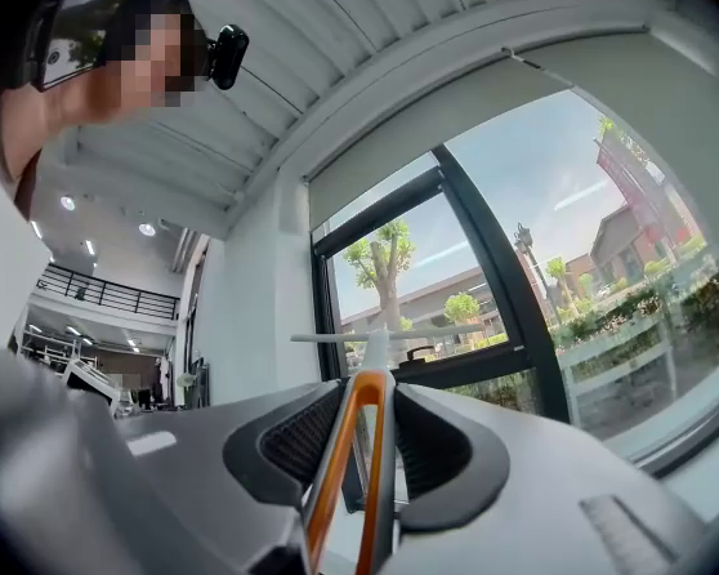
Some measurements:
Prompt: Is point (318, 280) nearer the camera than point (262, 196) is? Yes or no?
Response: Yes

Prompt: Does point (329, 230) sit beyond the 90 inches mark from the camera? Yes or no?
Response: No

Prompt: distance camera point (312, 116)
Give it in inches. Round it.
Response: About 44 inches

Prompt: Depth estimate for point (291, 257), please. Give it in inches. Round it.
Response: About 43 inches

